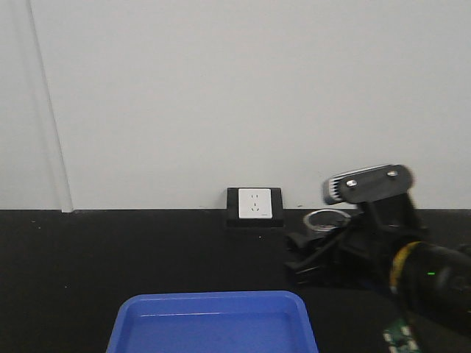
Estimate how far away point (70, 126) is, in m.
0.91
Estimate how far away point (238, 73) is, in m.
0.86
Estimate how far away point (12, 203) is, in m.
1.00
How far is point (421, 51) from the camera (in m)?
0.84
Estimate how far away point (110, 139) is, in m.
0.92
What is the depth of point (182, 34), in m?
0.82
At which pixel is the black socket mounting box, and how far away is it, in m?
(233, 219), 0.922 m
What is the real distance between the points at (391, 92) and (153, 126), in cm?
59.3
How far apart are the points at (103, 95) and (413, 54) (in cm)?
74.3
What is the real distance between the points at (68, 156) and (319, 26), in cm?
70.0
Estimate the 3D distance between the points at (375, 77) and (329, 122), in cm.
14.9
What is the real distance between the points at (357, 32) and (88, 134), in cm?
69.5
